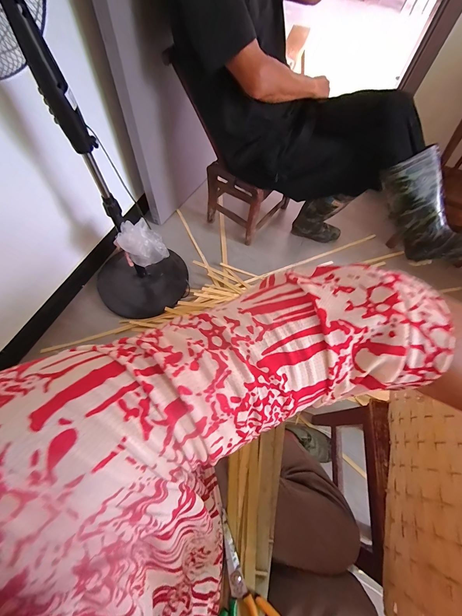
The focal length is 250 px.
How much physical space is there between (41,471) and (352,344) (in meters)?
0.155

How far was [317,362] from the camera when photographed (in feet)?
0.469

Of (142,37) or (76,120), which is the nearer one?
(76,120)

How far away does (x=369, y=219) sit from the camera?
131.2 cm

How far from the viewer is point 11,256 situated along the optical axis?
0.806 meters

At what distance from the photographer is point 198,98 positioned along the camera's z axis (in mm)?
802

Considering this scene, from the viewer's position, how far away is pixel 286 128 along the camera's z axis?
0.862 m

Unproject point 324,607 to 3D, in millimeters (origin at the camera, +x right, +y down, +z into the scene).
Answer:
(125, 403, 340)

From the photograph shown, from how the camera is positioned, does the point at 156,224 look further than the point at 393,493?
Yes

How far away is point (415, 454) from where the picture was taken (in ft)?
1.381

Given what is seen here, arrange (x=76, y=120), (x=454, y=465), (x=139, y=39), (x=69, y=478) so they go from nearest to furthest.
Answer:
1. (x=69, y=478)
2. (x=454, y=465)
3. (x=76, y=120)
4. (x=139, y=39)

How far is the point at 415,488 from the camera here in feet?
1.318

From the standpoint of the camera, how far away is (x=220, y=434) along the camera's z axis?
13.4 cm

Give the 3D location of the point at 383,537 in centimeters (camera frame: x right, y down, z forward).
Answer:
(27.0, 40.5, 44.7)

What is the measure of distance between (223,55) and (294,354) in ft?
2.953

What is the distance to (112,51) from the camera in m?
0.717

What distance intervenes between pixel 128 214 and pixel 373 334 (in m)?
1.289

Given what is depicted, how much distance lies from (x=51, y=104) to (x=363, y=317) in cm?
77.2

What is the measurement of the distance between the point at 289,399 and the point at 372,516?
55.2 cm

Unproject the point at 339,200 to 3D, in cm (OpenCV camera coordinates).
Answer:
(43.0, -42.7, 100.4)

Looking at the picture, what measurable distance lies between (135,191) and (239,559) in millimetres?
1296

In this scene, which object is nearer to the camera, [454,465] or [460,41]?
[454,465]

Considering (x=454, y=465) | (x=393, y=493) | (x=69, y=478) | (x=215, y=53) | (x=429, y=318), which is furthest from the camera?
(x=215, y=53)
